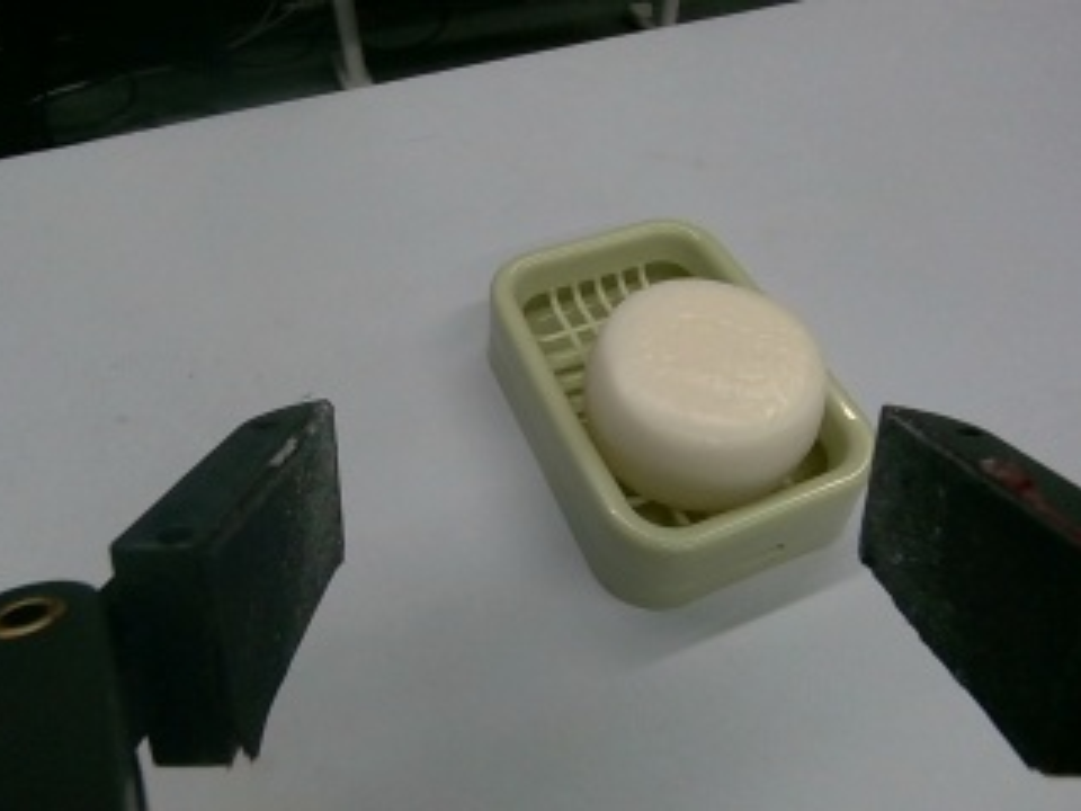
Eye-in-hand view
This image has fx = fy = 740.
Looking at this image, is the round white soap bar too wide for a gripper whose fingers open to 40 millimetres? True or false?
True.
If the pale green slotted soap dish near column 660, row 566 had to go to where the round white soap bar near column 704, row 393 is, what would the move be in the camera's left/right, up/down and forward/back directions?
Right 11 millimetres, up 45 millimetres, forward 0 millimetres.
